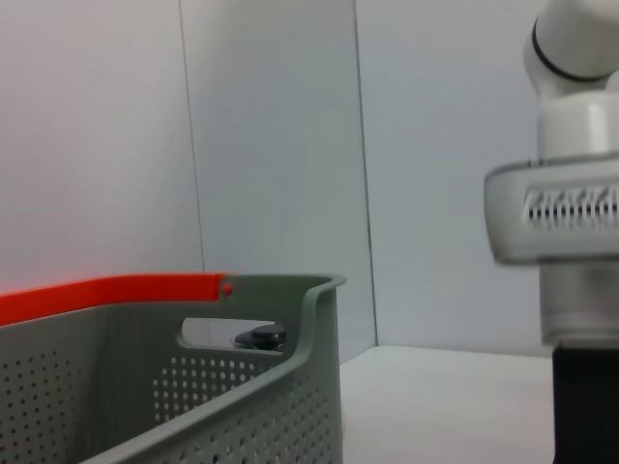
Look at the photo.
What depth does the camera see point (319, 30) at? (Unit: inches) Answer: 32.5 inches
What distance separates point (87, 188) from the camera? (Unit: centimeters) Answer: 52.1 centimeters
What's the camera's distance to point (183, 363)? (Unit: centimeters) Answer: 50.6 centimeters
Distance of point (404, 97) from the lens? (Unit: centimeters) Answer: 88.7 centimeters
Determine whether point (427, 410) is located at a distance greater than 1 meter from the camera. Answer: No
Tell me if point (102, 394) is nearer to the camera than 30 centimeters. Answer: No
